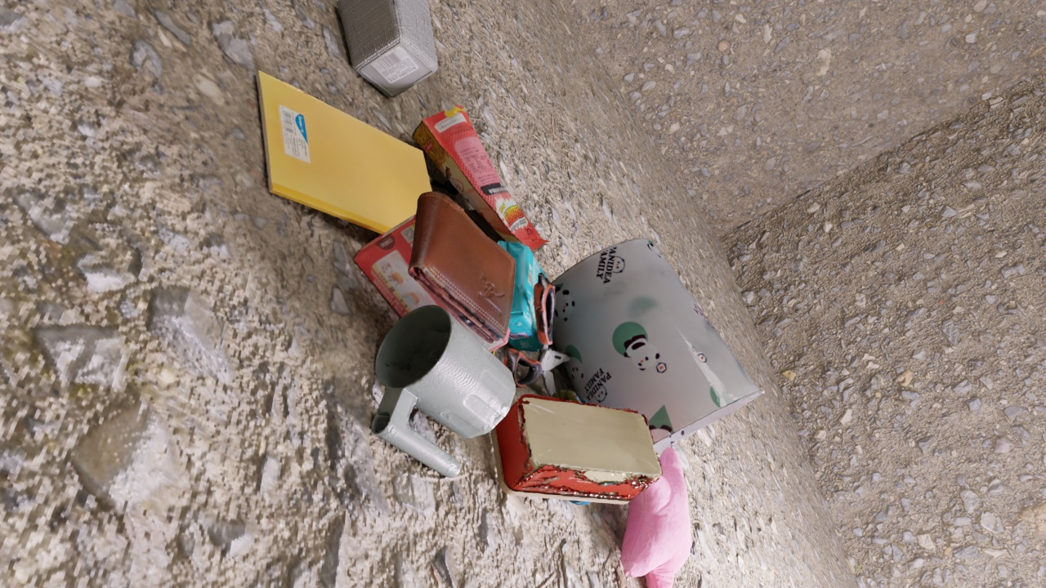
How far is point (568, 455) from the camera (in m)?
0.73
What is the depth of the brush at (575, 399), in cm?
87.7
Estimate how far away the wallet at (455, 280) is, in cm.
67.9
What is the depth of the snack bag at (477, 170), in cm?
94.5
